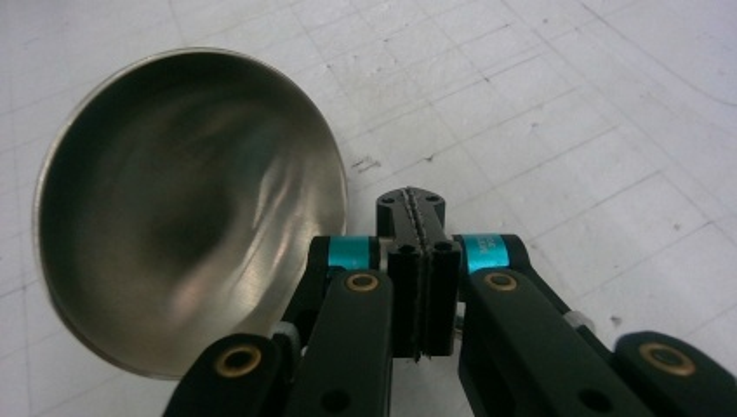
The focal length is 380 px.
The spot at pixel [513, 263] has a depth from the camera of 0.076 meters.
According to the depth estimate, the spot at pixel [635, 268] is 0.101 meters from the camera.
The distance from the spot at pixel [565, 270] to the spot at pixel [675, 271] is 0.028 meters.
